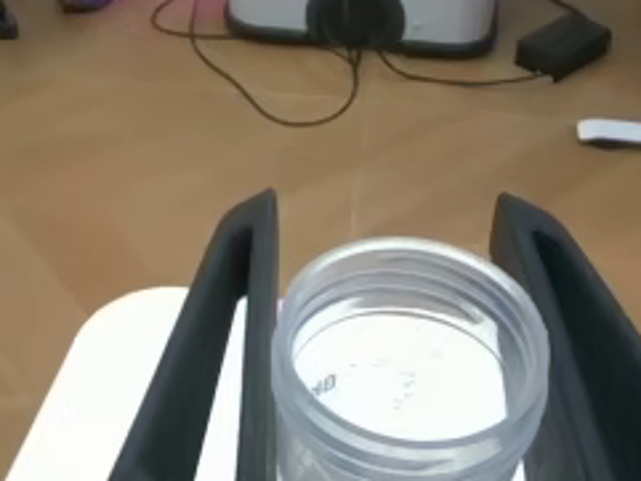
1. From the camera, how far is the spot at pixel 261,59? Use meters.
1.797 m
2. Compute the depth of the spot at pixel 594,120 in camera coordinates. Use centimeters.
160.1 cm
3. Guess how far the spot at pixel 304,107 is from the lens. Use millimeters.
1670 mm
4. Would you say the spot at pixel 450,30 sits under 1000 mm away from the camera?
no
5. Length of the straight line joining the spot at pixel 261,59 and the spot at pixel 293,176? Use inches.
15.9 in
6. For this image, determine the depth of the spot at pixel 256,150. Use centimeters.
156.1 cm
